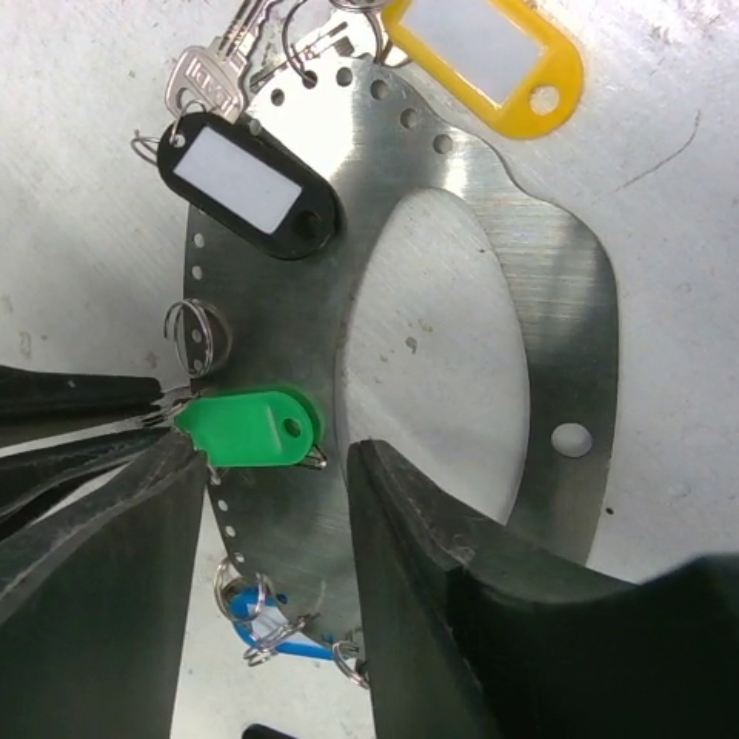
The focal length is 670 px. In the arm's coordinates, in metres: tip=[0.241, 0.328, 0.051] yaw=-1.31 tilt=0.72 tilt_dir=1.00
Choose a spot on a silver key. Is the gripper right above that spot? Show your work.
Silver key: pixel (207, 80)
Where the gripper would land: (356, 385)
Offset right in the image ≈ -0.046 m
Offset up in the image ≈ 0.079 m
Image right, in the arm's axes = (cos(yaw), sin(yaw)) = (cos(-1.31), sin(-1.31)) = (0.258, -0.966)
Image up, in the arm's axes = (-sin(yaw), cos(yaw)) = (0.966, 0.258)
Move = offset right · image right + offset up · image up = -0.046 · (0.258, -0.966) + 0.079 · (0.966, 0.258) = (0.064, 0.065) m
Goal = tip + move = (0.241, 0.328) + (0.064, 0.065) = (0.305, 0.393) m
Distance to move = √(0.064² + 0.065²) = 0.091 m
Lined up (within 0.02 m)? 0.091 ≥ 0.02, so no
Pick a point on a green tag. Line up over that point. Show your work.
Green tag: pixel (251, 430)
Where the gripper would land: (356, 385)
Offset right in the image ≈ -0.027 m
Offset up in the image ≈ -0.016 m
Image right, in the arm's axes = (cos(yaw), sin(yaw)) = (cos(-1.31), sin(-1.31)) = (0.258, -0.966)
Image up, in the arm's axes = (-sin(yaw), cos(yaw)) = (0.966, 0.258)
Move = offset right · image right + offset up · image up = -0.027 · (0.258, -0.966) + (-0.016) · (0.966, 0.258) = (-0.022, 0.022) m
Goal = tip + move = (0.241, 0.328) + (-0.022, 0.022) = (0.219, 0.350) m
Distance to move = √((-0.022)² + 0.022²) = 0.031 m
Lined up already (within 0.02 m)? 0.031 ≥ 0.02, so no
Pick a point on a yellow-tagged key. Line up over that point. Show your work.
Yellow-tagged key: pixel (484, 45)
Where the gripper would land: (356, 385)
Offset right in the image ≈ 0.027 m
Offset up in the image ≈ 0.085 m
Image right, in the arm's axes = (cos(yaw), sin(yaw)) = (cos(-1.31), sin(-1.31)) = (0.258, -0.966)
Image up, in the arm's axes = (-sin(yaw), cos(yaw)) = (0.966, 0.258)
Move = offset right · image right + offset up · image up = 0.027 · (0.258, -0.966) + 0.085 · (0.966, 0.258) = (0.089, -0.004) m
Goal = tip + move = (0.241, 0.328) + (0.089, -0.004) = (0.330, 0.324) m
Distance to move = √(0.089² + (-0.004)²) = 0.089 m
Lined up already (within 0.02 m)? 0.089 ≥ 0.02, so no
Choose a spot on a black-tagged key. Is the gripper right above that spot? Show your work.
Black-tagged key: pixel (230, 168)
Where the gripper would land: (356, 385)
Offset right in the image ≈ -0.029 m
Offset up in the image ≈ 0.057 m
Image right, in the arm's axes = (cos(yaw), sin(yaw)) = (cos(-1.31), sin(-1.31)) = (0.258, -0.966)
Image up, in the arm's axes = (-sin(yaw), cos(yaw)) = (0.966, 0.258)
Move = offset right · image right + offset up · image up = -0.029 · (0.258, -0.966) + 0.057 · (0.966, 0.258) = (0.048, 0.043) m
Goal = tip + move = (0.241, 0.328) + (0.048, 0.043) = (0.289, 0.371) m
Distance to move = √(0.048² + 0.043²) = 0.064 m
Lined up (within 0.02 m)? 0.064 ≥ 0.02, so no
